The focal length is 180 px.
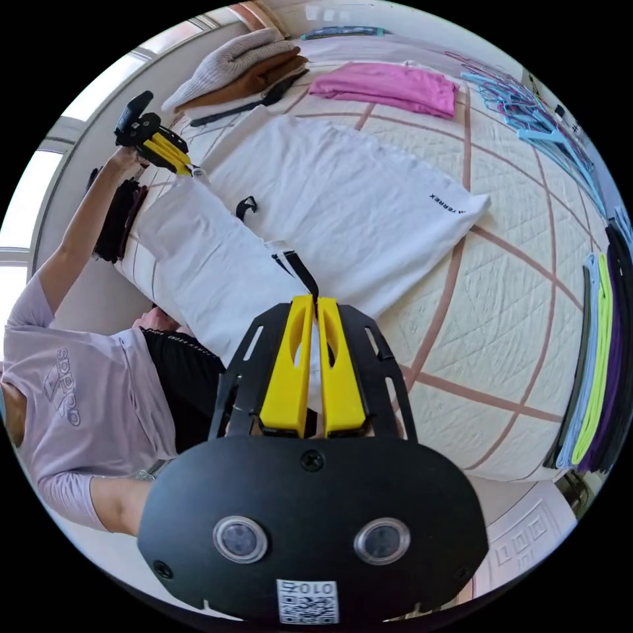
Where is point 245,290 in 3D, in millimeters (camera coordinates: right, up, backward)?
(-95, 46, -237)

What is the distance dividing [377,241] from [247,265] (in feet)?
0.560

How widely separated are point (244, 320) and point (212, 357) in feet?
0.692

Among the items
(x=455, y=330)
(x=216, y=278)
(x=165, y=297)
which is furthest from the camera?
(x=165, y=297)

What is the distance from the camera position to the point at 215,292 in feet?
0.842

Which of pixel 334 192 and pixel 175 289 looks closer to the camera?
pixel 334 192

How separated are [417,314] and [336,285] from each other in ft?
0.329

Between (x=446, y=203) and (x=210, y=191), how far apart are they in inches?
16.23

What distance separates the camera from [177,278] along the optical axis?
284 millimetres

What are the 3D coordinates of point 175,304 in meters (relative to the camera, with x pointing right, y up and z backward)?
(-0.281, 0.040, -0.305)

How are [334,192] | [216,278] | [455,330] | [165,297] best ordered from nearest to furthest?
[455,330]
[334,192]
[216,278]
[165,297]

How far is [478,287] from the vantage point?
16.5 centimetres

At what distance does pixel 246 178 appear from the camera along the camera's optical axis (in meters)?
0.255

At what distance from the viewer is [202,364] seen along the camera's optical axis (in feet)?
1.176

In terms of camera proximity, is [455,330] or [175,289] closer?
[455,330]

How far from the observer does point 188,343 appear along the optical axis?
40.4cm

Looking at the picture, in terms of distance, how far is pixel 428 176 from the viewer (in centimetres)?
17.5

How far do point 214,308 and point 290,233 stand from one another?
16.0 centimetres

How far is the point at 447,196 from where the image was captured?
170 millimetres

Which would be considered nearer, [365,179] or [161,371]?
[365,179]

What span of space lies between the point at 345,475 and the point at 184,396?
461 mm

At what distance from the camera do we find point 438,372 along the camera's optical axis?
0.183 m

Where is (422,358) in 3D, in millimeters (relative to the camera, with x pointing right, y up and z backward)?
(124, -39, -188)
